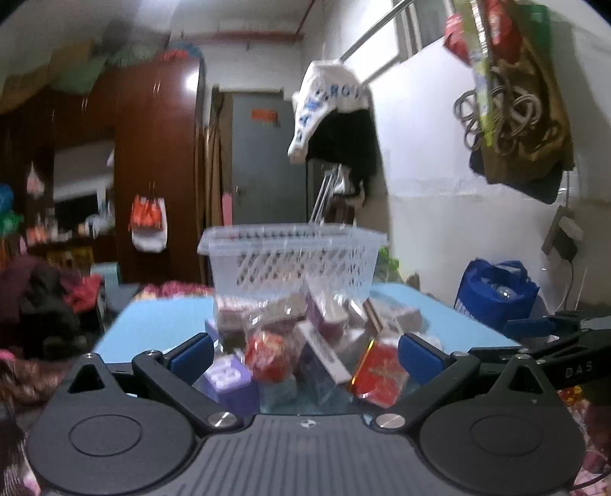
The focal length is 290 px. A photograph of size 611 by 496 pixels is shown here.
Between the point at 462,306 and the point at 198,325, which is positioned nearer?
the point at 198,325

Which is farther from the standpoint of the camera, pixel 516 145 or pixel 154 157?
pixel 154 157

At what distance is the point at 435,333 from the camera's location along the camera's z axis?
0.39m

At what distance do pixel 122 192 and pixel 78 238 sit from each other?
668 mm

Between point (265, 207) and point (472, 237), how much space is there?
2.26 m

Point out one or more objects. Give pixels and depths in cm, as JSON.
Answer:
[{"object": "purple box", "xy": [229, 382], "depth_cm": 22.5}, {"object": "red packet", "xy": [378, 376], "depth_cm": 24.9}, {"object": "basket", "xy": [292, 263], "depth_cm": 40.7}]

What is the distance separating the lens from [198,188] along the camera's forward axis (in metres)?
2.40

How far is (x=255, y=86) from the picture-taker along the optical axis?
2658 millimetres

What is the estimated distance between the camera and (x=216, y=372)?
237mm

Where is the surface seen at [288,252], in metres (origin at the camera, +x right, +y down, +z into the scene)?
(-0.025, -0.026, 0.399)

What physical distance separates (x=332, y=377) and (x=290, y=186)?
2797 mm

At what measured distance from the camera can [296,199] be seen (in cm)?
291.3

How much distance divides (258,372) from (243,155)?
9.071 feet

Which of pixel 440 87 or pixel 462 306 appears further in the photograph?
pixel 440 87

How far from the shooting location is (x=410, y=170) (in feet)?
3.90

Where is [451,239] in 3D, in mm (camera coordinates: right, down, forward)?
(555, -120, 983)

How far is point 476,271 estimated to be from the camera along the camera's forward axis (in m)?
0.76

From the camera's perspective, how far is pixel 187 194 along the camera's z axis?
229.5cm
